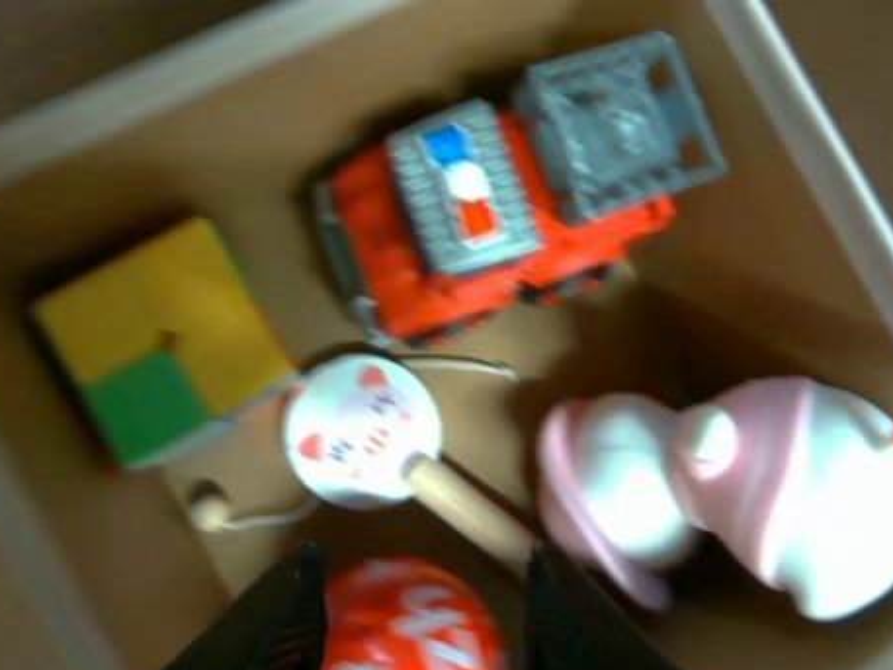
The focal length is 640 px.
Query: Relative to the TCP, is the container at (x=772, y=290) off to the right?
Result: Yes.
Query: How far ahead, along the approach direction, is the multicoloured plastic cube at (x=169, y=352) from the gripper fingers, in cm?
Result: 6.5cm.
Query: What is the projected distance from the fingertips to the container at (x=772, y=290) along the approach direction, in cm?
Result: 8.7cm.
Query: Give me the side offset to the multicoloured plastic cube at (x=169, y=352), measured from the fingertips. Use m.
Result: Left by 0.058m.
